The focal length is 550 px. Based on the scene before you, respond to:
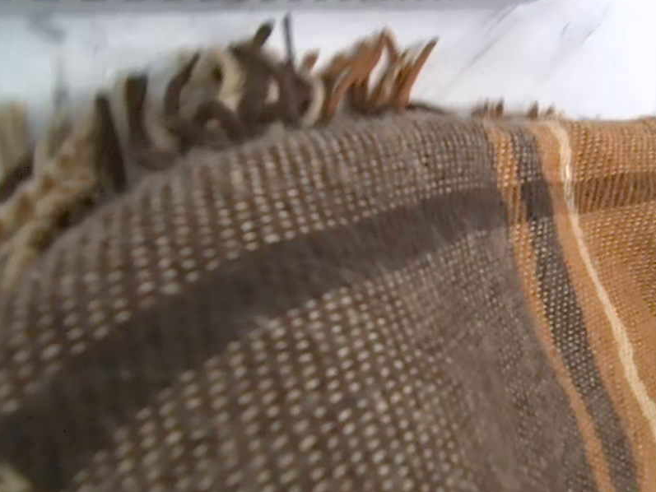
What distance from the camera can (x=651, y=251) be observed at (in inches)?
5.42

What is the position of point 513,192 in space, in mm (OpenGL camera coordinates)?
(42, 11, -119)

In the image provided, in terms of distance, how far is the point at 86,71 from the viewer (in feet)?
0.562

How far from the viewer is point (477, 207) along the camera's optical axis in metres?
0.109

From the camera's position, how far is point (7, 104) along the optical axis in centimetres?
15.8

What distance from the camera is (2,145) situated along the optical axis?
15.4 centimetres

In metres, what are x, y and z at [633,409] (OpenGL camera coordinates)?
(0.079, -0.040, -0.129)

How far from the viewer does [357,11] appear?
0.236 meters

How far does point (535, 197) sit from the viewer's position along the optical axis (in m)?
0.124

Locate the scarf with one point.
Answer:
[311, 409]

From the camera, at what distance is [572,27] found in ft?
1.137
